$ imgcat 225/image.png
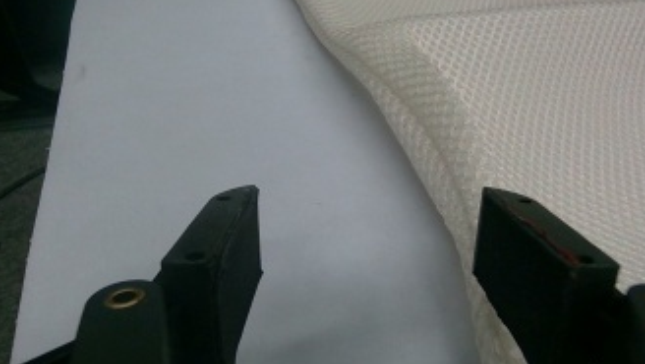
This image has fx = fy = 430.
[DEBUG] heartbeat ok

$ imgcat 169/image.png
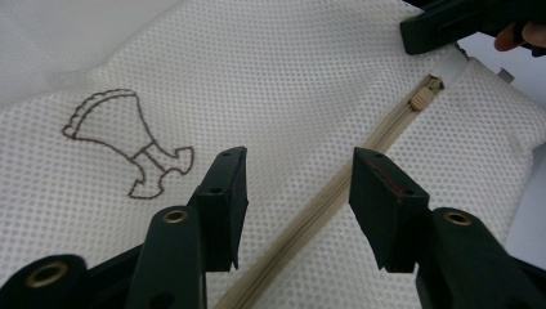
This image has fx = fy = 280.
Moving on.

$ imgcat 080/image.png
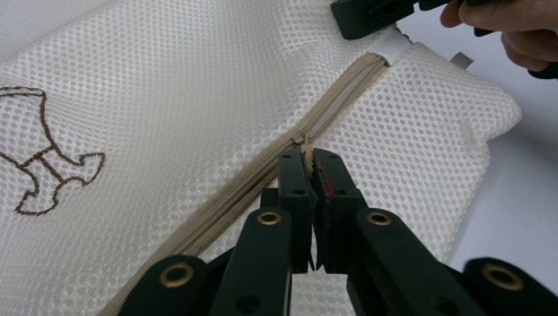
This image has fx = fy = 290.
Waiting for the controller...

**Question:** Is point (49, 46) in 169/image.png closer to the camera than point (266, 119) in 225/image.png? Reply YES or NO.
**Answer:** NO

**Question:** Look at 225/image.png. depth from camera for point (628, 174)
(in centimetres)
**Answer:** 17.1

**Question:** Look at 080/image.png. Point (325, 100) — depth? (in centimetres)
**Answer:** 14.1

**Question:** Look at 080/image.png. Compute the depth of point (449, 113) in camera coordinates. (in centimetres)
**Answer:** 15.3

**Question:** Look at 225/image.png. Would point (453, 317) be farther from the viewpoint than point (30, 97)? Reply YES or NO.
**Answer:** NO

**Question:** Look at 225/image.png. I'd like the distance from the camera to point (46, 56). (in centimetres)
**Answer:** 130.2

